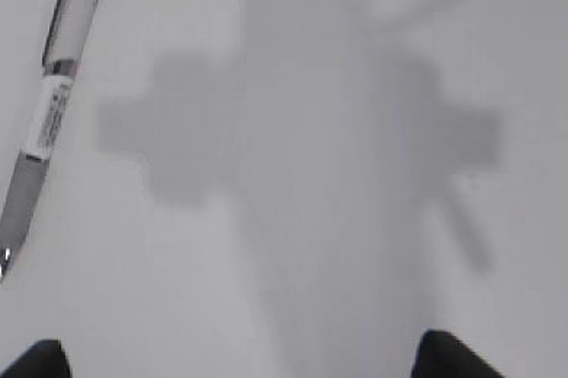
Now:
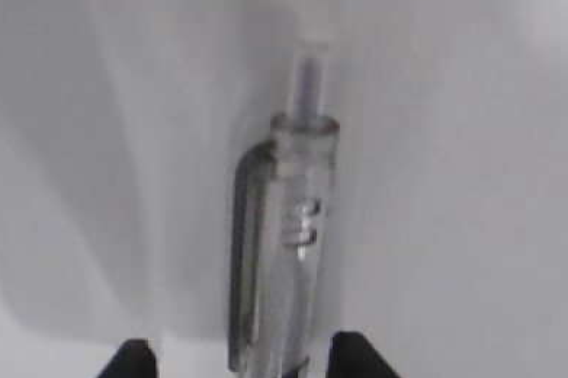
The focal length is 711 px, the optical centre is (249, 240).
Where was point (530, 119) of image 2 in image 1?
out of view
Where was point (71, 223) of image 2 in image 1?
out of view
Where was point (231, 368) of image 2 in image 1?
[44, 62]
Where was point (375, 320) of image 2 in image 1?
[110, 49]
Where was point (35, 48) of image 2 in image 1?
out of view
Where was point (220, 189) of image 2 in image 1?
out of view
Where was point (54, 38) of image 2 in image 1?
out of view
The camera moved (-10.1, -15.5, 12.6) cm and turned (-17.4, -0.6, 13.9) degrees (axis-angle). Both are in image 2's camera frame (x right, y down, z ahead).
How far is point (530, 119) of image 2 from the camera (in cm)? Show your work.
Match in image 1: out of view, so can't triangulate
Estimated depth ≈ 10.7 cm
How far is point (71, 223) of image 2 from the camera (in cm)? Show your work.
Match in image 1: out of view, so can't triangulate
Estimated depth ≈ 12.5 cm
